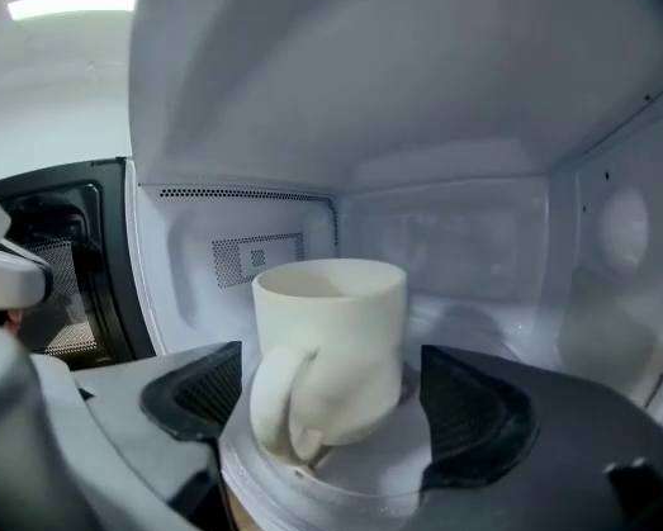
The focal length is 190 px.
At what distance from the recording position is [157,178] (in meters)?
0.112

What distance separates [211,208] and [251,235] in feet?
0.194

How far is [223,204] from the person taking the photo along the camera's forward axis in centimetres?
17.3

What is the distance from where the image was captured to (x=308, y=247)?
285mm

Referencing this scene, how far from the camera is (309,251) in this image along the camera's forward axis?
287 mm

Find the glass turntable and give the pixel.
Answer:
(354, 497)

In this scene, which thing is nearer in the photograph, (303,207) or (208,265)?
(208,265)

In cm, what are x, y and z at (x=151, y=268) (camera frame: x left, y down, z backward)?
(15.0, 0.5, -12.5)

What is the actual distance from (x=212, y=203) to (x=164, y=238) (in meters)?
0.057

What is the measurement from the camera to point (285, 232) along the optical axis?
252mm

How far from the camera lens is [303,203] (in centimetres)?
26.2

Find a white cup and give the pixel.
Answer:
(335, 344)

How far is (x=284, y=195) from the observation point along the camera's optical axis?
233 millimetres

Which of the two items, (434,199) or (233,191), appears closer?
(233,191)

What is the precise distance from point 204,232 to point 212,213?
20 mm

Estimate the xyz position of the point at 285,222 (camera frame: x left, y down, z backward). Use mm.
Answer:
(61, -57, -248)

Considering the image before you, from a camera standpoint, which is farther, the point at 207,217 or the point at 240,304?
the point at 240,304

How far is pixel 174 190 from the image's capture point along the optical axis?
0.420 ft

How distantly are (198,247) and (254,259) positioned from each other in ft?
0.227
